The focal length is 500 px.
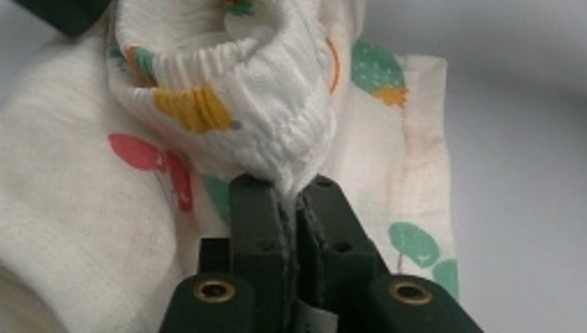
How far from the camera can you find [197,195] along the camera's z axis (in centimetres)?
9.4

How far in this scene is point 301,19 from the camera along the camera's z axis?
98mm

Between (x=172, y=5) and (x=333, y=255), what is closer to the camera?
(x=333, y=255)

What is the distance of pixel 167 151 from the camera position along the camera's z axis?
0.295 ft

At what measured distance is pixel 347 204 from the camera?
0.09m

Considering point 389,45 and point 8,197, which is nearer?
point 8,197

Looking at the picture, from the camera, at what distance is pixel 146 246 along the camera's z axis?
0.271 ft

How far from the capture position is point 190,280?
6.8 centimetres

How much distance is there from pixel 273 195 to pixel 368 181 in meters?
0.08

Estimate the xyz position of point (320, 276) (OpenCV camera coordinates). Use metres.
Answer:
(0.004, 0.016, 0.075)

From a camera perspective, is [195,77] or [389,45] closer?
[195,77]

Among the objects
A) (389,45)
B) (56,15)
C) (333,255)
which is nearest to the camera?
(333,255)

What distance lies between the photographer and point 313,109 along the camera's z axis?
9.4 centimetres

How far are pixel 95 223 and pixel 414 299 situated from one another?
5.2 centimetres

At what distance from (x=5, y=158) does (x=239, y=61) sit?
4.6cm

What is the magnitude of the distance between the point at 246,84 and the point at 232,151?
0.040 ft

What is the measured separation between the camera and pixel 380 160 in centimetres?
17.0

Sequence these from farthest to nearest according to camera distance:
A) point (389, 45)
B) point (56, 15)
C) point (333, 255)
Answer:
point (389, 45) > point (56, 15) > point (333, 255)

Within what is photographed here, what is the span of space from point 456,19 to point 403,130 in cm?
10.4

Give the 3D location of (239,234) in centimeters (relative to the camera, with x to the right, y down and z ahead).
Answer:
(-0.9, 1.1, 7.8)

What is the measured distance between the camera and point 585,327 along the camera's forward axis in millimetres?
158

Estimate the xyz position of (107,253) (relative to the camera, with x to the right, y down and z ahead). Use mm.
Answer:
(-30, 14, 78)

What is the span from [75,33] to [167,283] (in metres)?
0.06
